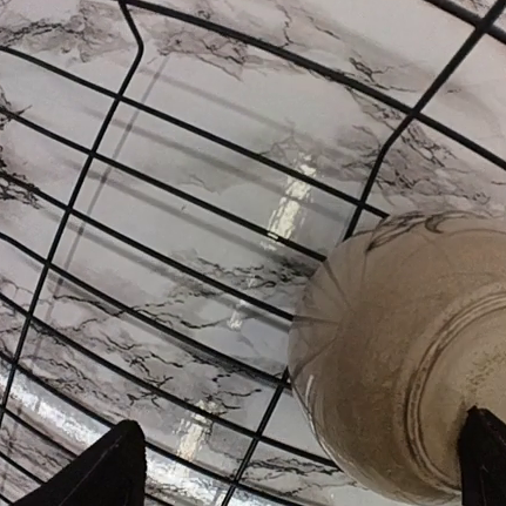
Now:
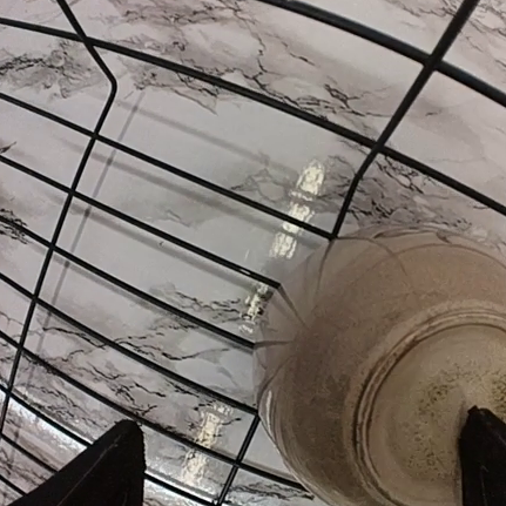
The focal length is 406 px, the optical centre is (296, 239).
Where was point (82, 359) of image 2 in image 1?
[95, 329]
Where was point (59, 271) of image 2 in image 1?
[71, 239]
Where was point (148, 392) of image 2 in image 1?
[164, 363]
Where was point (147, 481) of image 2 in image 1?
[160, 458]
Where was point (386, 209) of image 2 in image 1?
[409, 180]
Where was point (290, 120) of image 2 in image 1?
[318, 90]
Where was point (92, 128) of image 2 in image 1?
[115, 90]
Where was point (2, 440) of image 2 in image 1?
[6, 416]
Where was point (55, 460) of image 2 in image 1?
[61, 438]
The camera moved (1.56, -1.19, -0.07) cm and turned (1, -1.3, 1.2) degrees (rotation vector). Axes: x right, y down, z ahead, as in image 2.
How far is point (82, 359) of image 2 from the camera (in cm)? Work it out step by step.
Same point in image 1: (95, 329)
Lens distortion: too large to triangulate
Estimated depth ≈ 17.7 cm
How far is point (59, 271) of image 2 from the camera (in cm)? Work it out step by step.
Same point in image 1: (71, 239)
Lens distortion: too large to triangulate
Estimated depth ≈ 18.0 cm
